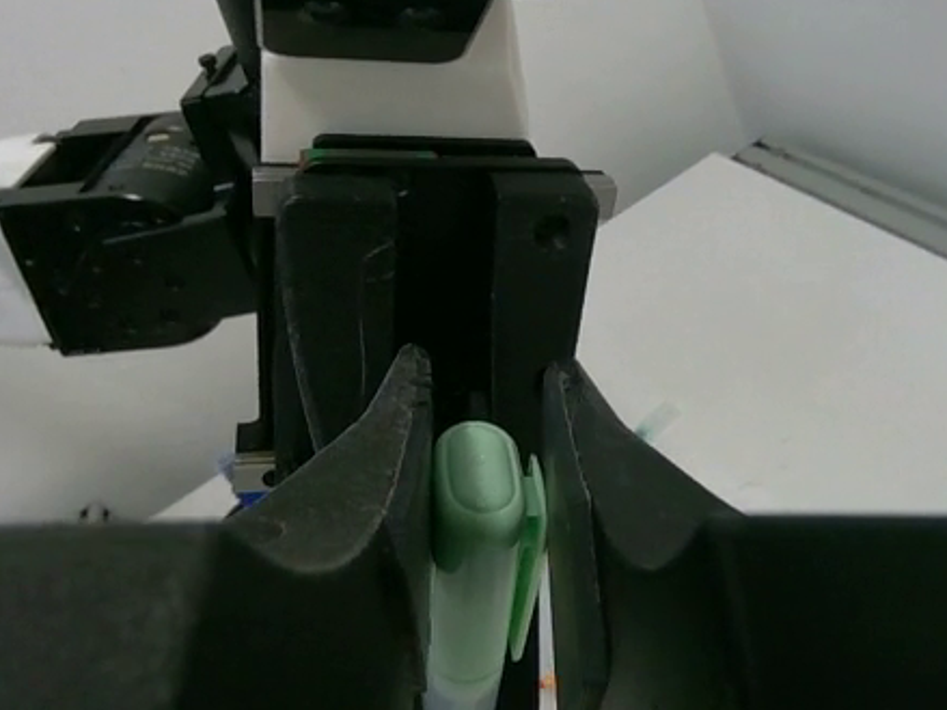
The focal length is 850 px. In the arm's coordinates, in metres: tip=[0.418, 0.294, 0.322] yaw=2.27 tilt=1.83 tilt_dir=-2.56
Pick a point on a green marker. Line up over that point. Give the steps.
Green marker: at (486, 508)
Where the gripper would land: below the picture
Offset right in the picture ≈ 0.000 m
Offset up in the picture ≈ -0.031 m (measured parallel to the ground, though from here the point appears above the landing spot)
Picture right, in the arm's axes = (cos(yaw), sin(yaw)) = (cos(2.27), sin(2.27)) = (-0.644, 0.765)
Picture up, in the arm's axes = (-sin(yaw), cos(yaw)) = (-0.765, -0.644)
Move = offset right × picture right + offset up × picture up = 0.000 × (-0.644, 0.765) + (-0.031) × (-0.765, -0.644) = (0.024, 0.020) m
Target = tip + move = (0.418, 0.294) + (0.024, 0.020) = (0.442, 0.314) m
Distance to move = √(0.024² + 0.020²) = 0.031 m
Lined up before the move (within 0.02 m)? 0.031 ≥ 0.02, so no
